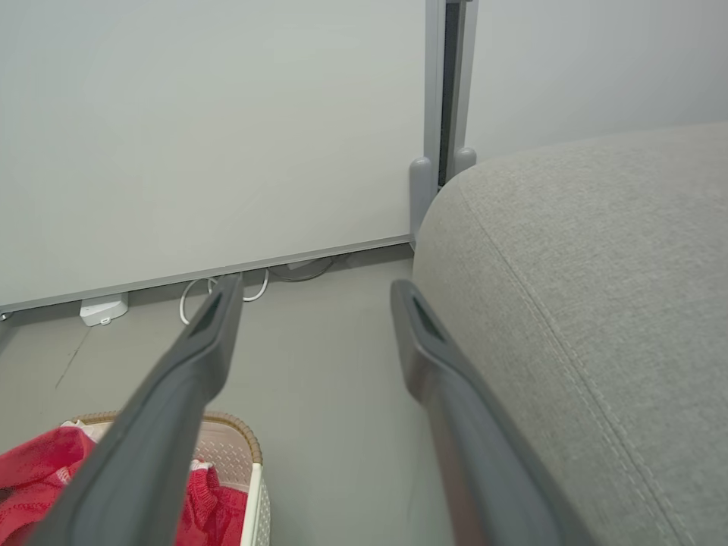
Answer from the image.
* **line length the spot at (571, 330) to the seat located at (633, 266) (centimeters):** 6.0
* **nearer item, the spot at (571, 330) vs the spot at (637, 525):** spot at (637, 525)
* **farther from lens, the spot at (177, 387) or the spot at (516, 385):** spot at (516, 385)
